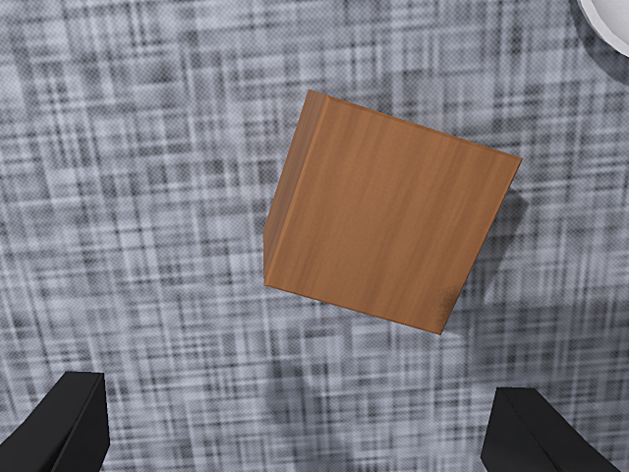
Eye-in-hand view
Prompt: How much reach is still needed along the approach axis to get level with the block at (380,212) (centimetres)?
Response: 4.3 centimetres.

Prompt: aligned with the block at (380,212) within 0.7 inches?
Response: No.

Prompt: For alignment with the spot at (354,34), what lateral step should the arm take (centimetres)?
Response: Right: 2.4 centimetres.

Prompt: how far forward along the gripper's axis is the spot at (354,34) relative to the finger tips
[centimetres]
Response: 10.3 centimetres.

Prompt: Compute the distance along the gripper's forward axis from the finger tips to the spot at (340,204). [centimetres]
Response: 4.3 centimetres.

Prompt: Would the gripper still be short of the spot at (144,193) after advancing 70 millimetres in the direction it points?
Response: Yes.

